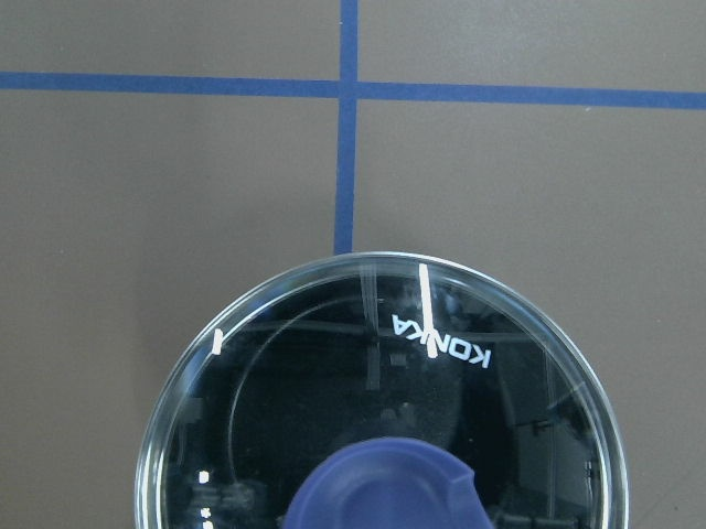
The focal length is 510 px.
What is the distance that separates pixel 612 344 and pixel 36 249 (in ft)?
1.059

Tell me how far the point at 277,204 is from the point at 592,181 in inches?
7.00

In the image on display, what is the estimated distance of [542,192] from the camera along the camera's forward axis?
0.943 feet

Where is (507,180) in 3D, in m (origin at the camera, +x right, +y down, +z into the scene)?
(0.087, -0.049, 0.288)

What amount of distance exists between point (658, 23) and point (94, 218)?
34.0 cm

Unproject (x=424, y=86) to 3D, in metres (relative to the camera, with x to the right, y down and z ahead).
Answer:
(0.040, -0.103, 0.291)

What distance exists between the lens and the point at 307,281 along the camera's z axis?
0.798ft

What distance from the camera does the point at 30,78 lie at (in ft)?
0.951

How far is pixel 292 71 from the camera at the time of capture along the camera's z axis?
11.46 inches

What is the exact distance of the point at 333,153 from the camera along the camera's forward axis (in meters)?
0.288

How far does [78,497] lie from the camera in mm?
274

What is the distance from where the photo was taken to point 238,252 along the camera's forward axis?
284mm

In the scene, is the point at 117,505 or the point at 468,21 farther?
the point at 468,21

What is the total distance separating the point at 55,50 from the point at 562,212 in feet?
0.990

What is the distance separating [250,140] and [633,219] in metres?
0.220

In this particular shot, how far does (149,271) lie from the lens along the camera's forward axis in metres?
0.283

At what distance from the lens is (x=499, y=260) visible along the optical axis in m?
0.285

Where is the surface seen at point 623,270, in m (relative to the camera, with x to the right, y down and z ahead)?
(0.151, 0.002, 0.285)

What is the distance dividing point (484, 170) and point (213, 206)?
153 mm
